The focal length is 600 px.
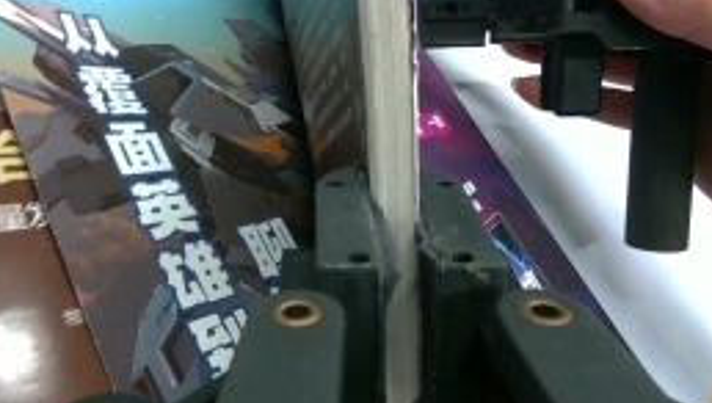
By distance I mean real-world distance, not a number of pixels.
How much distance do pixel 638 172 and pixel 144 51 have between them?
18.6 centimetres

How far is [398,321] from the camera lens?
0.083 metres

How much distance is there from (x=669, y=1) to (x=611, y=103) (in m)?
0.078

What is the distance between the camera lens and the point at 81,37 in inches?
6.14

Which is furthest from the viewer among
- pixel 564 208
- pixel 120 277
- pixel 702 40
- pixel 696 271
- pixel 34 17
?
pixel 696 271

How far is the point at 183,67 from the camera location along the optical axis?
175mm

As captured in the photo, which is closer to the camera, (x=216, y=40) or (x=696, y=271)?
(x=216, y=40)

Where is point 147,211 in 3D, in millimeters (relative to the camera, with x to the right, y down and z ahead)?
(-49, 2, 139)

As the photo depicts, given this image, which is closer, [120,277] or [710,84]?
[120,277]

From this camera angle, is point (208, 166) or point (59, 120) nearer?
point (59, 120)

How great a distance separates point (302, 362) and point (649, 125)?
8.33 inches

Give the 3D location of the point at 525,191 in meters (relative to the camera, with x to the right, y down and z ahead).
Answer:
(0.076, -0.005, 0.272)

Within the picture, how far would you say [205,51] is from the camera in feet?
0.607

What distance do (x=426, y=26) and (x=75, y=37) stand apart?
13.0 cm

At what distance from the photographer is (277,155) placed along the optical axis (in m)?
0.179

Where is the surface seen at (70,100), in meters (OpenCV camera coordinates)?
(-0.070, -0.025, 0.142)

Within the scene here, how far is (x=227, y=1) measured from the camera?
0.684 feet

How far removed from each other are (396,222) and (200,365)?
0.207 ft

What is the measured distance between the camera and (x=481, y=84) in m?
0.314

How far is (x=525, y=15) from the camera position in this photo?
214 millimetres

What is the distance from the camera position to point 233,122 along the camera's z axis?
0.575 feet

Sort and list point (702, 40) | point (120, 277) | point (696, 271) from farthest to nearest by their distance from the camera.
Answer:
point (696, 271)
point (702, 40)
point (120, 277)

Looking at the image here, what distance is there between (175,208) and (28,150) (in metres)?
0.035
